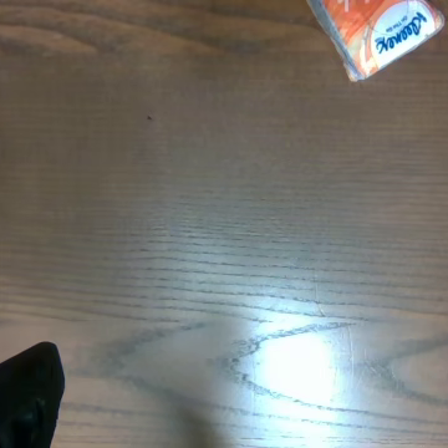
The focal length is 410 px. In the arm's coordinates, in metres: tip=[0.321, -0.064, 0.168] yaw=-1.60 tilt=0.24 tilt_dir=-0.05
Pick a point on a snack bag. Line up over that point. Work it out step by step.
Snack bag: pixel (376, 29)
Where the gripper would land: (250, 217)
Error right in the picture: about 0.066 m
Error up in the picture: about 0.110 m
Picture right, in the arm's axes = (cos(yaw), sin(yaw)) = (cos(-1.60), sin(-1.60)) = (-0.029, -1.000)
Picture up, in the arm's axes = (-sin(yaw), cos(yaw)) = (1.000, -0.029)
Move = error right * picture right + error up * picture up = 0.066 * (-0.029, -1.000) + 0.110 * (1.000, -0.029) = (0.108, -0.069) m
New position = tip + move = (0.321, -0.064) + (0.108, -0.069) = (0.429, -0.133) m
Distance to move = sqrt(0.108^2 + (-0.069)^2) = 0.128 m
Lined up before moving (within 0.02 m)? 0.128 >= 0.02, so no
